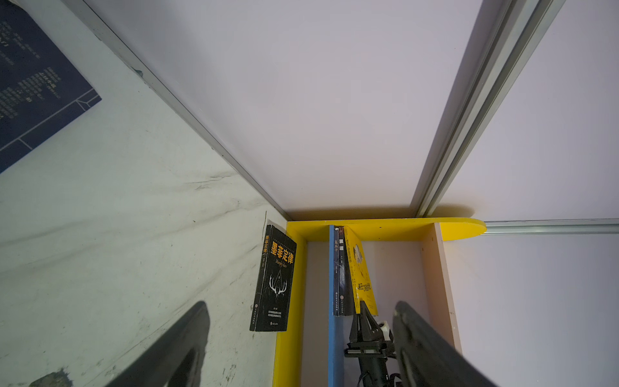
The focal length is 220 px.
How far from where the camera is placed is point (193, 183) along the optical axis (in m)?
0.316

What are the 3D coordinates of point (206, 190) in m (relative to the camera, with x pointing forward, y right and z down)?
(0.340, -0.152, 0.000)

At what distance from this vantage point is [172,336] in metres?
0.072

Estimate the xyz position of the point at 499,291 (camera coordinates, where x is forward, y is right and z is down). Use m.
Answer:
(0.622, 0.558, 0.269)

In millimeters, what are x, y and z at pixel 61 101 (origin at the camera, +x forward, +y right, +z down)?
(175, -195, -67)

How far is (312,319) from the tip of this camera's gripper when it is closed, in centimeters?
72.8

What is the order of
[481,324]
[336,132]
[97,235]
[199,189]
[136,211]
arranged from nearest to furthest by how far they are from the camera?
[97,235], [136,211], [199,189], [336,132], [481,324]

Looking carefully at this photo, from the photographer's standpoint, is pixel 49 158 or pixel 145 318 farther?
pixel 145 318

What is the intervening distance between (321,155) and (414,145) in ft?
0.545

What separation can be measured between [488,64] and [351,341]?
0.527 meters

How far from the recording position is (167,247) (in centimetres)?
26.9

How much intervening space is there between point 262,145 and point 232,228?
15.4cm

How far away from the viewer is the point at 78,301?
186mm

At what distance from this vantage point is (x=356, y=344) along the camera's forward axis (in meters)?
0.485

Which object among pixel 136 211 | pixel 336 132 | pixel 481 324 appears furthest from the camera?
pixel 481 324

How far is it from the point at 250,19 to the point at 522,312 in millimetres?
887

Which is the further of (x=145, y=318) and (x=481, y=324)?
(x=481, y=324)

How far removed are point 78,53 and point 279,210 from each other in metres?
0.511

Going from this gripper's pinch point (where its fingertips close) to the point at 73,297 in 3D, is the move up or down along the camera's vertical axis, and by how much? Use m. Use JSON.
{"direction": "down", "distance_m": 0.033}

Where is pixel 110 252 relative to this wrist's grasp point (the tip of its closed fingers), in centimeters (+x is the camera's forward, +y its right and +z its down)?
(11.6, -18.6, 0.5)

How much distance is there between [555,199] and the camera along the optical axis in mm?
507

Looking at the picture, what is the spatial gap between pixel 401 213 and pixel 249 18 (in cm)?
59.9

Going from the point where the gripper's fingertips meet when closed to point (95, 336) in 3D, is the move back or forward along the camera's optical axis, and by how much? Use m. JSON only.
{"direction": "forward", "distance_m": 0.101}

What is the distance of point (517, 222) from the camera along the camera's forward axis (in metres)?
0.641

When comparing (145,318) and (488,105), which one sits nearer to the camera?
(145,318)

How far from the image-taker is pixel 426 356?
7.2 centimetres

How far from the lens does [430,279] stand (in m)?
0.614
